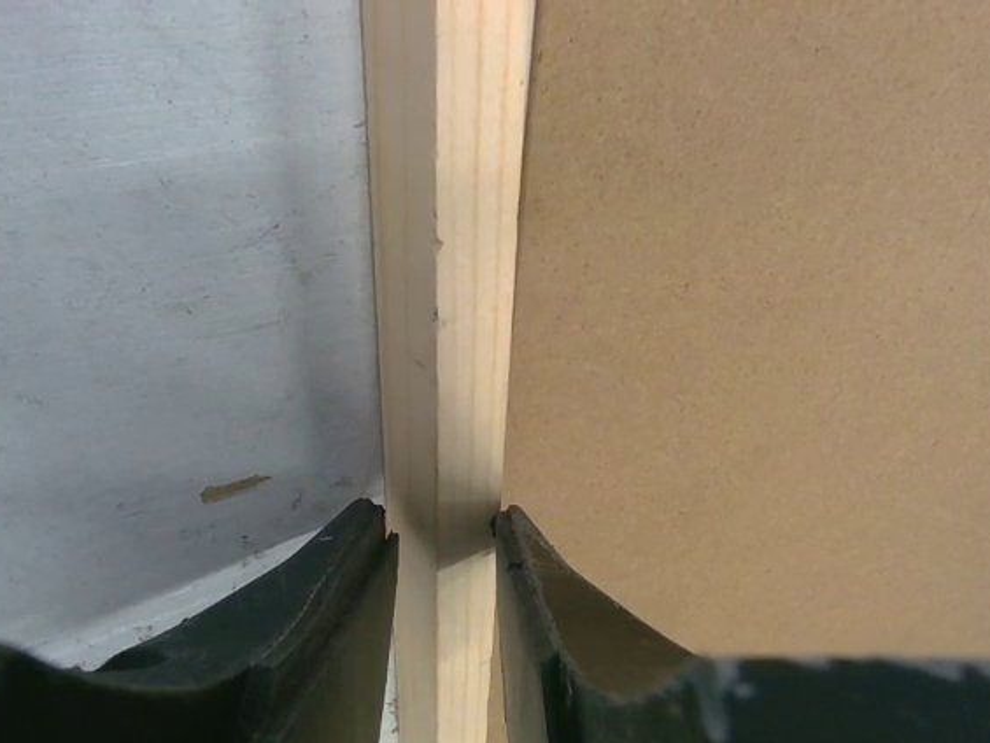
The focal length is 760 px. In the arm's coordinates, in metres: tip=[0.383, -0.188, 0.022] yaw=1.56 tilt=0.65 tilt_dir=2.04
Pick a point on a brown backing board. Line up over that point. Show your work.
Brown backing board: pixel (859, 437)
Going straight down, the gripper lands at: (439, 516)
Error right in the image ≈ 0.111 m
Error up in the image ≈ -0.011 m, after correcting for the viewing angle (in raw pixels, the point is above the landing spot)
Image right, in the arm's axes = (cos(yaw), sin(yaw)) = (cos(1.56), sin(1.56)) = (0.011, 1.000)
Image up, in the arm's axes = (-sin(yaw), cos(yaw)) = (-1.000, 0.011)
Move = error right × image right + error up × image up = 0.111 × (0.011, 1.000) + (-0.011) × (-1.000, 0.011) = (0.012, 0.111) m
Goal = tip + move = (0.383, -0.188) + (0.012, 0.111) = (0.395, -0.077) m
Distance to move = √(0.012² + 0.111²) = 0.112 m
Lined up before the move (within 0.02 m)? 0.112 ≥ 0.02, so no
